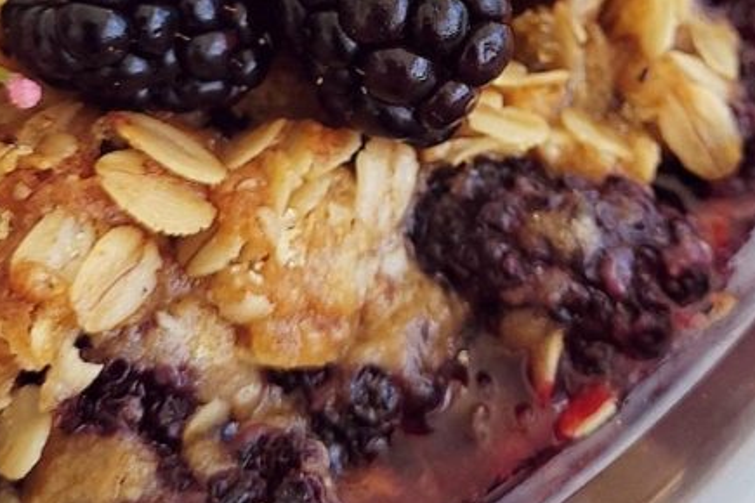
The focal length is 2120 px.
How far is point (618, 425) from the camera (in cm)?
19.4
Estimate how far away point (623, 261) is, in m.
0.196
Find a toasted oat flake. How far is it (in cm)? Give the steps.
Position in the image: (155, 195)
Opposite edges: (98, 165), (210, 224)
Apparent size = √((210 - 98)² + (224 - 165)²) = 127 px
Actual size ≈ 1.1 cm
Distance = focal length · actual size / apparent size = 2120 · 1.1 / 127 = 18.4 cm
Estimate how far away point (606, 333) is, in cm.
19.5
